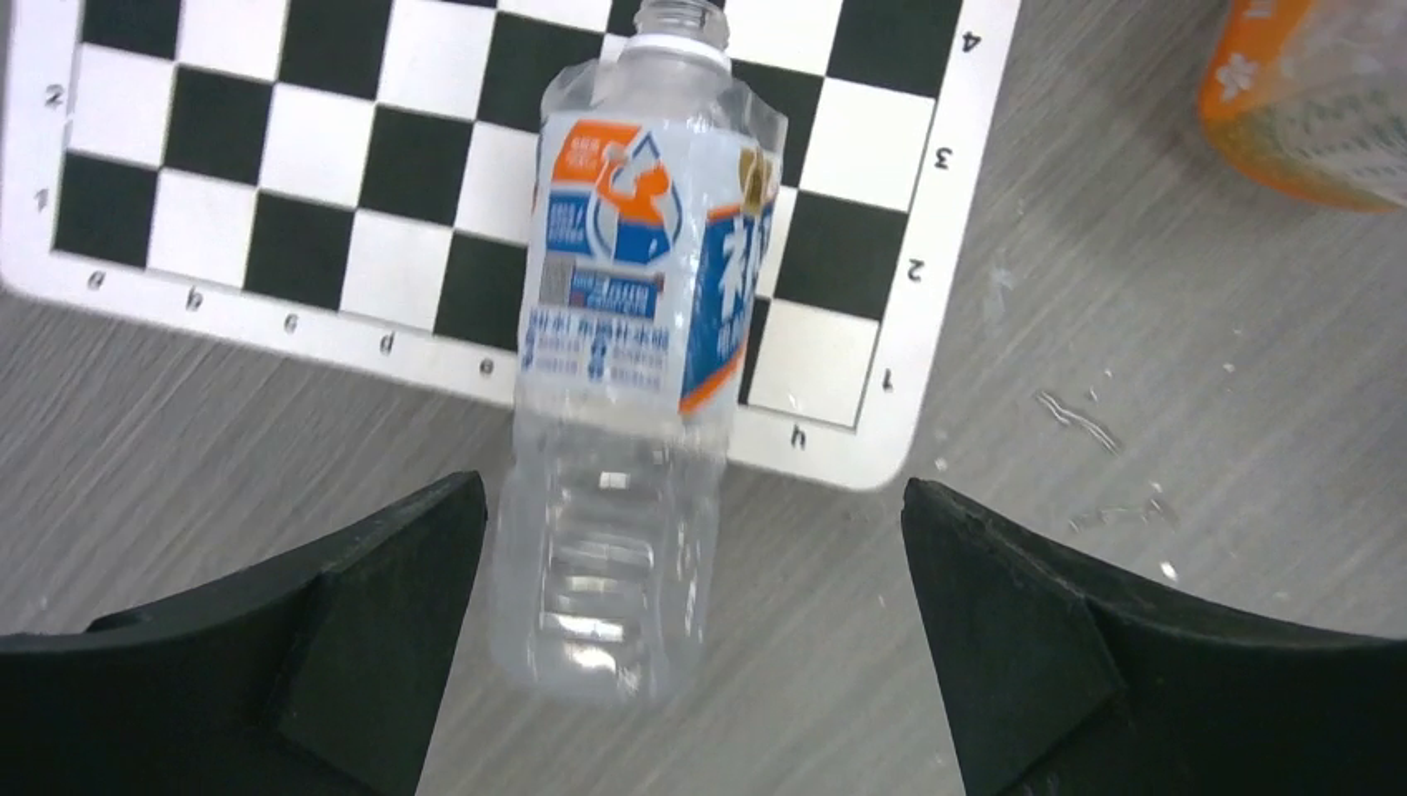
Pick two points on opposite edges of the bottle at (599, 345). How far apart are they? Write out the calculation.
True span ~ 5.8 cm
Opposite edges: (520, 337), (741, 361)
Span in the image = sqrt((741 - 520)**2 + (361 - 337)**2) = 222 px
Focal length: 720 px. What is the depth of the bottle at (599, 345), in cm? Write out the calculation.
Distance from the camera = focal length * true span / span in the image = 720 * 5.8 / 222 = 18.8 cm
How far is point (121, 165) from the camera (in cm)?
25.5
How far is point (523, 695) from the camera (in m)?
0.26
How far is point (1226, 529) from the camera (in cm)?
23.8
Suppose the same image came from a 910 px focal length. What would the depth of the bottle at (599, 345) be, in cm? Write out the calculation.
Distance from the camera = focal length * true span / span in the image = 910 * 5.8 / 222 = 23.8 cm
